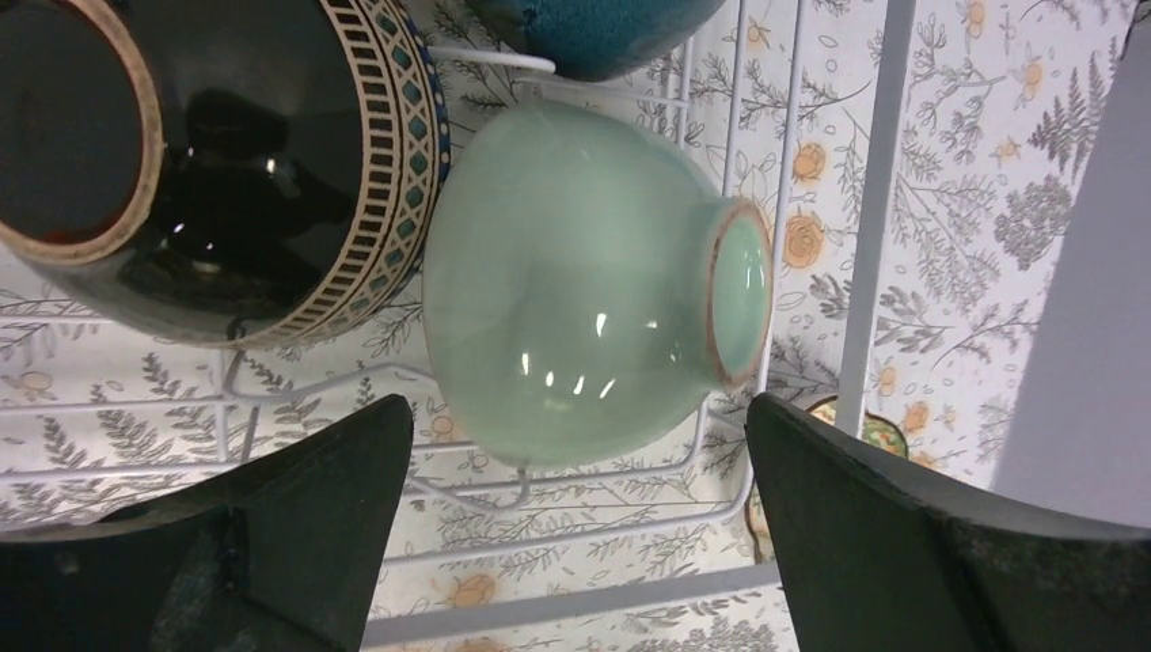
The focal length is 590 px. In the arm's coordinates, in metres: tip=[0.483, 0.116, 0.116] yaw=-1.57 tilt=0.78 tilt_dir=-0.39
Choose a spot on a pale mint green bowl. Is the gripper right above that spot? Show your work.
Pale mint green bowl: at (597, 265)
Spot straight below the gripper: (577, 404)
Gap right in the picture ≈ 0.004 m
Gap up in the picture ≈ 0.035 m
Picture right, in the arm's axes = (cos(yaw), sin(yaw)) = (cos(-1.57), sin(-1.57)) = (0.001, -1.000)
Picture up, in the arm's axes = (-sin(yaw), cos(yaw)) = (1.000, 0.001)
Move = gap right · picture right + gap up · picture up = 0.004 · (0.001, -1.000) + 0.035 · (1.000, 0.001) = (0.035, -0.004) m
New position = tip + move = (0.483, 0.116) + (0.035, -0.004) = (0.518, 0.112) m
Length of the move = √(0.035² + (-0.004)²) = 0.035 m
Lined up (within 0.02 m)? 0.035 ≥ 0.02, so no
